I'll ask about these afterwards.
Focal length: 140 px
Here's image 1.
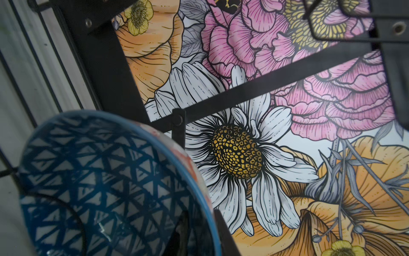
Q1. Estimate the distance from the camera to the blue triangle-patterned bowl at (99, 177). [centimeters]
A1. 11.1

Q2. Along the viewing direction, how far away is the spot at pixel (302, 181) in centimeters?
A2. 24.4

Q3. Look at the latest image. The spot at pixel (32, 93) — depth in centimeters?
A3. 10.6

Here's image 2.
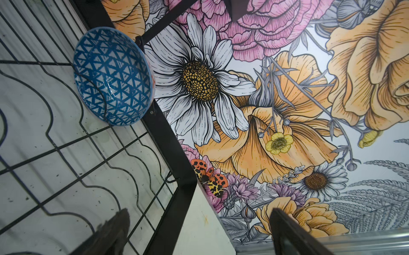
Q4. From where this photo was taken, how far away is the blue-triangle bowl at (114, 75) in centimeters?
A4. 23.2

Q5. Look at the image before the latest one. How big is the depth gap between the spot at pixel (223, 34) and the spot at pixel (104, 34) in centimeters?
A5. 10.5

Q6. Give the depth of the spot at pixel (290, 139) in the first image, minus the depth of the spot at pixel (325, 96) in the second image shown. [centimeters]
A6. -8.0

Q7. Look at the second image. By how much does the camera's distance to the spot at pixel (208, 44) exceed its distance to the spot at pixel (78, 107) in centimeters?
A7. 13.7

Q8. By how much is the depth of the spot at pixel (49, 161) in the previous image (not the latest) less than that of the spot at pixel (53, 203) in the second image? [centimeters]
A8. 5.5

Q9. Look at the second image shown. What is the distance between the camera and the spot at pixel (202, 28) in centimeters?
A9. 32.3

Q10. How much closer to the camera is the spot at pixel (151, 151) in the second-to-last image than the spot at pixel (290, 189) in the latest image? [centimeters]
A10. 30.1

